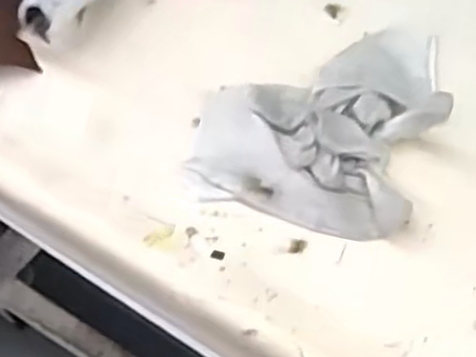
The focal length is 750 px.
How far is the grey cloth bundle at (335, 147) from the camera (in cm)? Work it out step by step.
Opposite edges: (194, 122), (446, 120)
Actual size ≈ 15.0 cm
Apparent size = √((446 − 194)² + (122 − 120)²) = 252 px
Distance = focal length × actual size ÷ apparent size = 750 × 15.0 ÷ 252 = 44.6 cm
